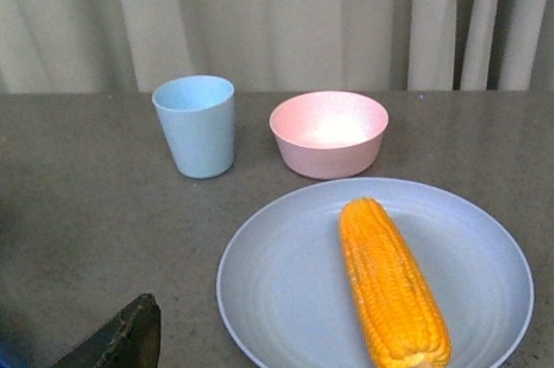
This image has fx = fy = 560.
Q1. For the fingers to point straight at the corn, how much horizontal and vertical travel is needed, in centimetres? A rough figure will do.
A1. 3 cm to the right / 17 cm down

Q2. how far do I still have to push forward to be even with the corn
Answer in centimetres. A rough figure will do.
A2. Around 17 cm

